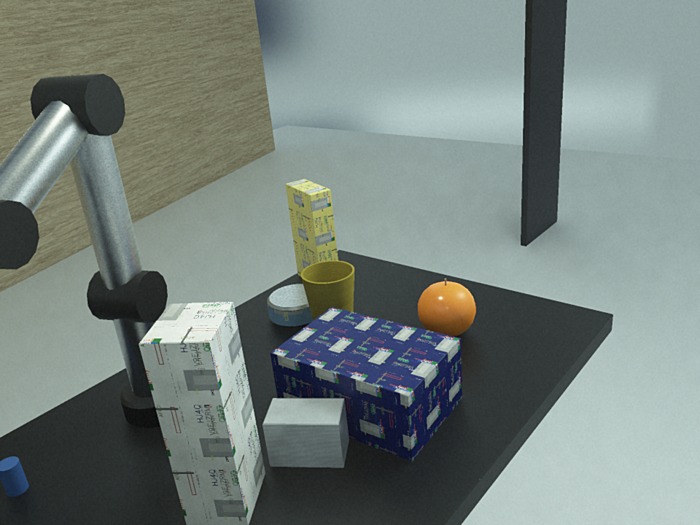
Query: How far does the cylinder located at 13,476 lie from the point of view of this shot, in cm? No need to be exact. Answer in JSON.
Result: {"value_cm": 66}
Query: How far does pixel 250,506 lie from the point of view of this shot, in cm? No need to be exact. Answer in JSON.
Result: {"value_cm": 61}
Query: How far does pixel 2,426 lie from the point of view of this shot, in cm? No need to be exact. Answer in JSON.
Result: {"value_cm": 235}
